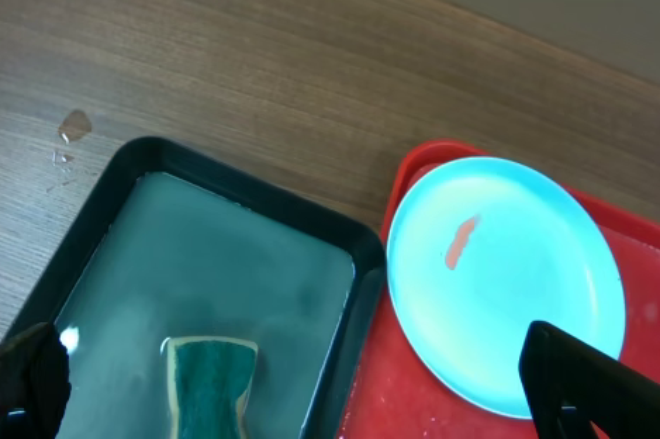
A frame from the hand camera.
Operator: Would the green sponge survive a crop that discards everything to the right of the gripper?
Robot: Yes
Operator: In an image editor, if I drag the gripper horizontally until it overlaps the green sponge, which direction, left or right, do I drag?
Robot: Left
